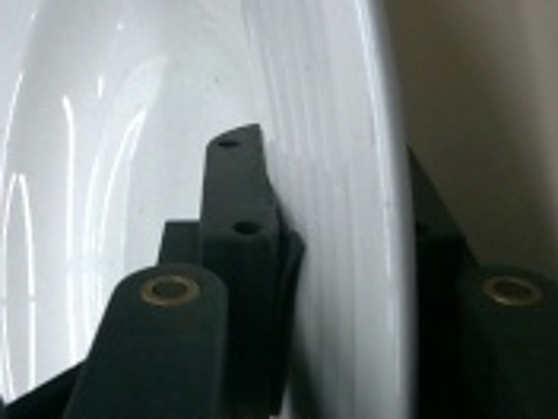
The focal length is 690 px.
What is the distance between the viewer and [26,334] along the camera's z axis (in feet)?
0.703

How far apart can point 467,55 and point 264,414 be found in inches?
2.59

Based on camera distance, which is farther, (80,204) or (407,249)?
(80,204)

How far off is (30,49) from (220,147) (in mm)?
117

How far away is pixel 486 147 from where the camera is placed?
0.354 ft

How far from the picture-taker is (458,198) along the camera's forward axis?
111 millimetres

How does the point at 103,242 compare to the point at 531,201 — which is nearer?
the point at 531,201

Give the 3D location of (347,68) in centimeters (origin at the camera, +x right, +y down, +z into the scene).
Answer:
(0.7, -1.5, 7.6)

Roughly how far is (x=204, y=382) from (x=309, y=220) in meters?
0.029

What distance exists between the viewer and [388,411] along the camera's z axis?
0.069 m

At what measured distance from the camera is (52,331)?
21.2 centimetres

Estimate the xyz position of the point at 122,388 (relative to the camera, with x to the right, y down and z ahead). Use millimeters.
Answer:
(-14, 16, 61)

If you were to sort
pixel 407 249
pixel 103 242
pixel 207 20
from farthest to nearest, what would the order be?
pixel 103 242 > pixel 207 20 > pixel 407 249

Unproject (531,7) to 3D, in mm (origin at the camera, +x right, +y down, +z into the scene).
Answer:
(37, -30, 104)

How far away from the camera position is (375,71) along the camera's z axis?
0.072m

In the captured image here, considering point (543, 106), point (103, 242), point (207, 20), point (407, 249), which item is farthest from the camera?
point (103, 242)

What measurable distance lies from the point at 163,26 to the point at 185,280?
106 mm

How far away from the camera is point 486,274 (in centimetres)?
7.9

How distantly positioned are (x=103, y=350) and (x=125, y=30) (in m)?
0.130

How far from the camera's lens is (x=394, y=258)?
6.9 centimetres

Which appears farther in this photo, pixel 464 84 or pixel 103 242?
pixel 103 242

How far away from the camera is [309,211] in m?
0.085

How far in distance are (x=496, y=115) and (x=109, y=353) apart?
7.1 cm
